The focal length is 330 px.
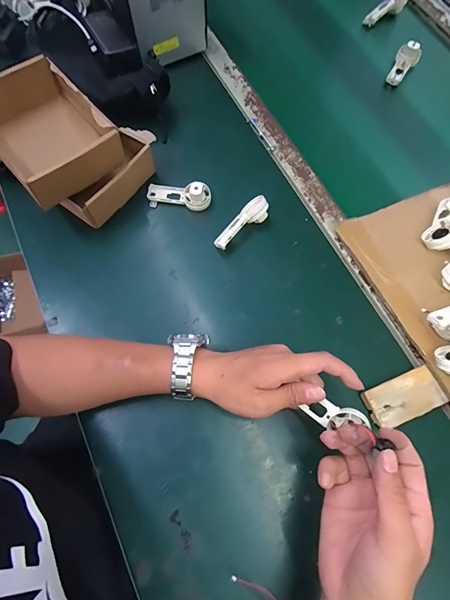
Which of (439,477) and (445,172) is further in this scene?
(445,172)

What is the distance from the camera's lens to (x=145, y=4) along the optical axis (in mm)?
524

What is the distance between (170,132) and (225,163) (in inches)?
4.52

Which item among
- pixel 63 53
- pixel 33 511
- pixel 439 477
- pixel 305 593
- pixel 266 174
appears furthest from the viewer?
pixel 63 53

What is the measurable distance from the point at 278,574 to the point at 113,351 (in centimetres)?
29.4

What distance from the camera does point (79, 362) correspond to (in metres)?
0.35

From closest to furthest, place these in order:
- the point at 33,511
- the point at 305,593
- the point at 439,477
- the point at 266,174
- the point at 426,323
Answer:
1. the point at 33,511
2. the point at 305,593
3. the point at 439,477
4. the point at 426,323
5. the point at 266,174

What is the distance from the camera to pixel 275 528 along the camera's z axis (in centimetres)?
34.8

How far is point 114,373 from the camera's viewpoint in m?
0.34

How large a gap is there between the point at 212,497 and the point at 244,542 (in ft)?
0.19

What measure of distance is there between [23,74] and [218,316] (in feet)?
1.38

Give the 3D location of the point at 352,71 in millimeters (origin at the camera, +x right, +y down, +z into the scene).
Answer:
(236, -420, 647)

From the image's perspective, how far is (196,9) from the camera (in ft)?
1.84

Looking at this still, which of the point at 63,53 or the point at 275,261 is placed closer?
the point at 275,261

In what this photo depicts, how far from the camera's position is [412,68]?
0.64 metres

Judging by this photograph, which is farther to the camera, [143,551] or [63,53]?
[63,53]

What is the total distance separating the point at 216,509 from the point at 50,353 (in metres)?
0.25

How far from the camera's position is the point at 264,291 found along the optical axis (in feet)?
1.48

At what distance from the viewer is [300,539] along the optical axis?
0.34m

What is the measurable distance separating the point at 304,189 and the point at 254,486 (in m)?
0.42

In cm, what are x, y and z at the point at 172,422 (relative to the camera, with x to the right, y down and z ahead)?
(-6.4, 15.0, 38.5)

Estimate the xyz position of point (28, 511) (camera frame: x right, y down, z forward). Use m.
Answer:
(-0.162, 0.175, 0.254)

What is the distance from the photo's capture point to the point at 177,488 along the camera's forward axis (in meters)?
0.36
